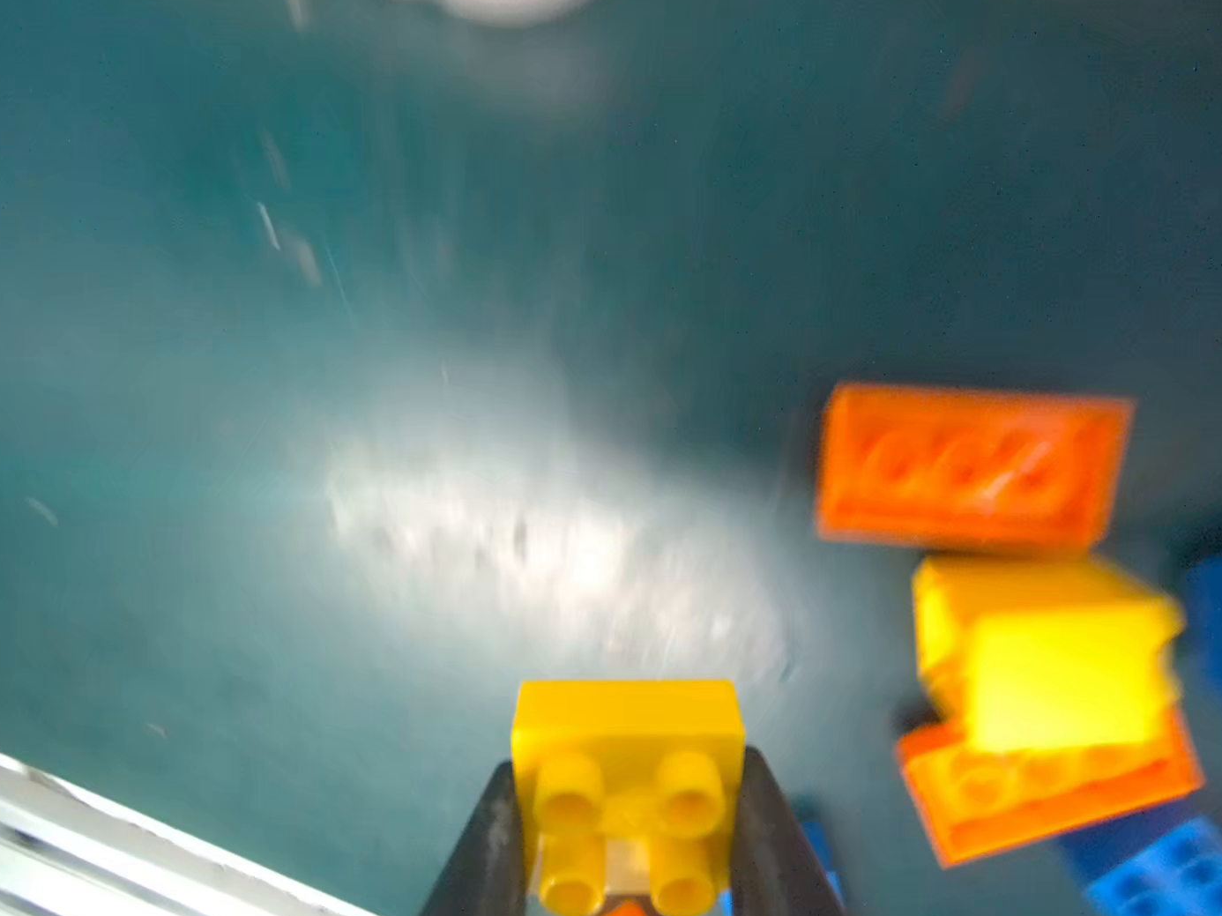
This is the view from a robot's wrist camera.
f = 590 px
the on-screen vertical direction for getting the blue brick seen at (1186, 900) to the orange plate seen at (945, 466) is up
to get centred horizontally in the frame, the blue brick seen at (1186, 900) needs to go left.
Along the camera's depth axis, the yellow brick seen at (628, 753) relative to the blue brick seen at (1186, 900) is closer.
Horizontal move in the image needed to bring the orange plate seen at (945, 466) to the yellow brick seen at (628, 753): left.
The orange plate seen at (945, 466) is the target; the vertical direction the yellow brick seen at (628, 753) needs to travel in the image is up.
